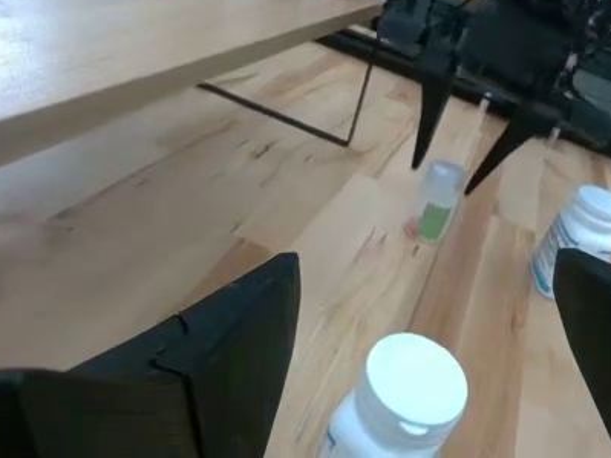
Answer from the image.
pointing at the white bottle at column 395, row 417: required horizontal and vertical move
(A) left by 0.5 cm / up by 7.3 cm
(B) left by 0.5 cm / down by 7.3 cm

B

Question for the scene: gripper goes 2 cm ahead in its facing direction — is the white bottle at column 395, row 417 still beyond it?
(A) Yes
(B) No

A

